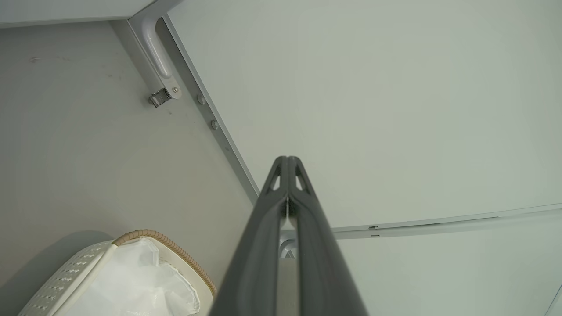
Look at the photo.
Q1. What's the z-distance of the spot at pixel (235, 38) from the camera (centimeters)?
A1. Approx. 57.5 centimeters.

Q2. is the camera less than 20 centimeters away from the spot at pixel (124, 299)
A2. No.

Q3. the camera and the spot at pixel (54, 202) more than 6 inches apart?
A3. Yes.

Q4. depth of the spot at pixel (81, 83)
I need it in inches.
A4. Approx. 16.6 inches.

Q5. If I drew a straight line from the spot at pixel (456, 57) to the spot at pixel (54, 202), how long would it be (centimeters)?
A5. Approx. 87.3 centimeters.

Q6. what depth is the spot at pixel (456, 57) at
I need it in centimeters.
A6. Approx. 48.6 centimeters.

